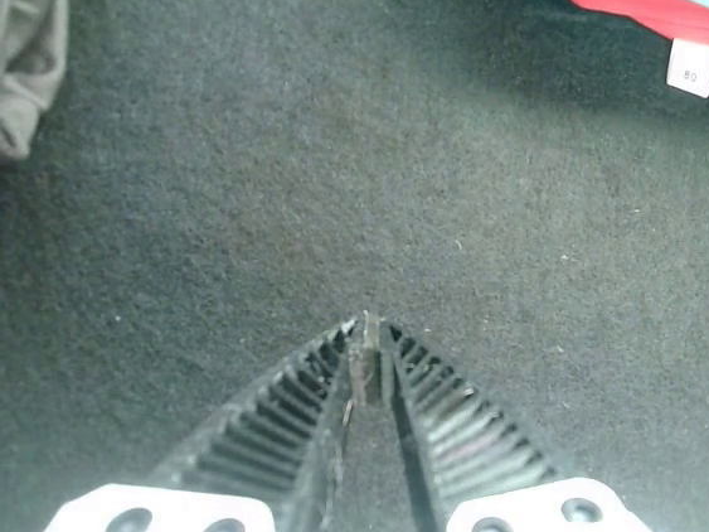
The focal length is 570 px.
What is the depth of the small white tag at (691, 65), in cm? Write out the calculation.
Real size ~ 1.5 cm
Edges: (685, 91), (697, 43)
Size in the image = sqrt((697 - 685)**2 + (91 - 43)**2) = 49 px
Depth = focal length * real size / size in the image = 570 * 1.5 / 49 = 17.4 cm
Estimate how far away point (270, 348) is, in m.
0.14
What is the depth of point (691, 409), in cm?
16.2
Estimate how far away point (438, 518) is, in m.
0.08
